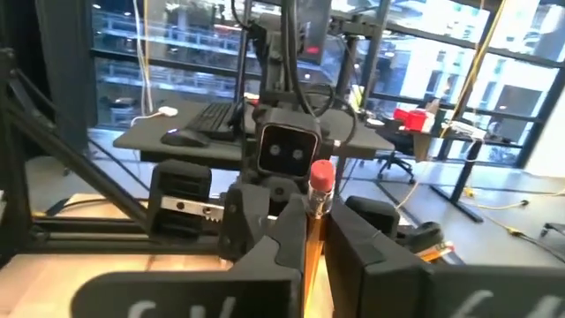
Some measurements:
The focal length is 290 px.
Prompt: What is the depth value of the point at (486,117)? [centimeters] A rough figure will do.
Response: approximately 407 cm

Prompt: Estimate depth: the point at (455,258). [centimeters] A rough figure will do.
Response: approximately 202 cm

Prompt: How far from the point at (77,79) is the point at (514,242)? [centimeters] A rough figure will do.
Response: approximately 389 cm

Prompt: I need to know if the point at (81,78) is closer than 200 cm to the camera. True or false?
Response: false

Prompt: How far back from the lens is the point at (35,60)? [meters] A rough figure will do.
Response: approximately 1.90 m

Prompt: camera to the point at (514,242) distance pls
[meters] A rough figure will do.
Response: approximately 2.37 m

